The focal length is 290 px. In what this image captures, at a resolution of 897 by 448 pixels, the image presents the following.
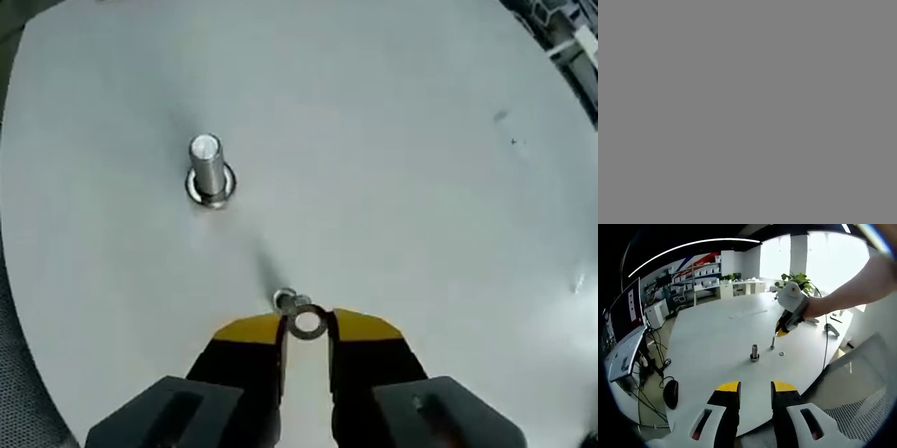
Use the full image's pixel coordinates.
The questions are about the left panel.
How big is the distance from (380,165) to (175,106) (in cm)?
18.5

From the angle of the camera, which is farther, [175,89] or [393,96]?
[393,96]

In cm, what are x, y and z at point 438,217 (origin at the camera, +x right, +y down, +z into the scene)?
(12.6, -0.3, 24.0)

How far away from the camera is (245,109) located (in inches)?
8.93

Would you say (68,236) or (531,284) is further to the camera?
(531,284)

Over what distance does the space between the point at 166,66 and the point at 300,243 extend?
0.672 feet

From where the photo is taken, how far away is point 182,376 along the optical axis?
0.166 m

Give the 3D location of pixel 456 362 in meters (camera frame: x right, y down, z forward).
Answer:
(0.139, 0.130, 0.208)

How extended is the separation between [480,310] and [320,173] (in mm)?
200

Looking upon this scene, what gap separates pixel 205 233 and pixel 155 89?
0.140m

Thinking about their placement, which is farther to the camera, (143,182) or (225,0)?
(225,0)

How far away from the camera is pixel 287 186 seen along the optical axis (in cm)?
21.7

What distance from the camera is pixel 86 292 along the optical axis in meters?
0.163

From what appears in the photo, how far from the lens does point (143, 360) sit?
162mm

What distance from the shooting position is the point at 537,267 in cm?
25.9

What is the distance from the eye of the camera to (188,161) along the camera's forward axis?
0.205 metres

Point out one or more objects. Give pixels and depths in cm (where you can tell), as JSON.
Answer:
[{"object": "washer", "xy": [309, 323]}, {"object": "wide collar", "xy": [208, 167], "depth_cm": 15.1}]

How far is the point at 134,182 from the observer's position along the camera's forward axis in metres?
0.191
